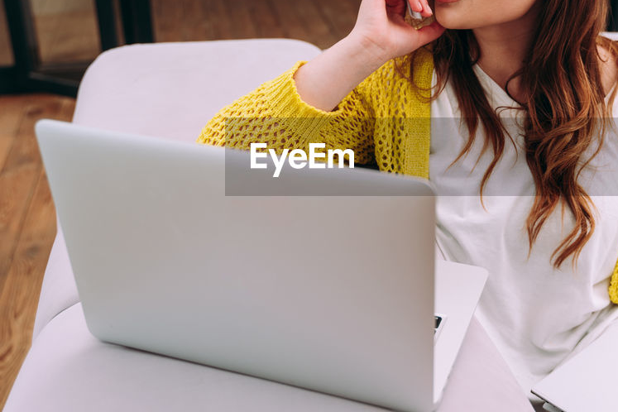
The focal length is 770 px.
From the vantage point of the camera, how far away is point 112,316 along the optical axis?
837mm

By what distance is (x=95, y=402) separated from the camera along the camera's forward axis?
82 centimetres

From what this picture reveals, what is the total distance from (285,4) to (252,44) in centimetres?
257

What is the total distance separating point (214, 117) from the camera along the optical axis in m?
1.15

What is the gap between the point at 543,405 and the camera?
0.99 m

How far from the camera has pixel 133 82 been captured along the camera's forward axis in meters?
1.43

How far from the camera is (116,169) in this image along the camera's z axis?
71cm

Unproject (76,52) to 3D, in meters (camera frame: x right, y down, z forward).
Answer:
(-0.90, -0.60, 3.10)

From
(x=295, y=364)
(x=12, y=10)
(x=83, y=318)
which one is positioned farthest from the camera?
(x=12, y=10)

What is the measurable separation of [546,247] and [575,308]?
0.34ft

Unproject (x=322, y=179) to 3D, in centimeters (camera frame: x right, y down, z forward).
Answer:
(1, -2, 63)

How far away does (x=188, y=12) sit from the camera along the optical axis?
3931mm

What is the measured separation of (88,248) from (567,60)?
0.70 m

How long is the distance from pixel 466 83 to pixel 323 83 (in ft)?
0.71

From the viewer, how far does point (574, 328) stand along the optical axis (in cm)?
113

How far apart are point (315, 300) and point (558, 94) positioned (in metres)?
0.55

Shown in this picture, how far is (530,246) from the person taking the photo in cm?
107

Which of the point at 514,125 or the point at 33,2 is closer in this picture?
the point at 514,125

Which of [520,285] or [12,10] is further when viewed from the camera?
[12,10]

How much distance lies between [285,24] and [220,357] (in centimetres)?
312

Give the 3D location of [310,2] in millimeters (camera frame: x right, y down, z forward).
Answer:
(9, -1085, 4082)

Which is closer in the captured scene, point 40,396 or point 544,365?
point 40,396

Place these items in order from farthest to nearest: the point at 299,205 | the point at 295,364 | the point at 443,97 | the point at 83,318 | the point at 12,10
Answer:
1. the point at 12,10
2. the point at 443,97
3. the point at 83,318
4. the point at 295,364
5. the point at 299,205
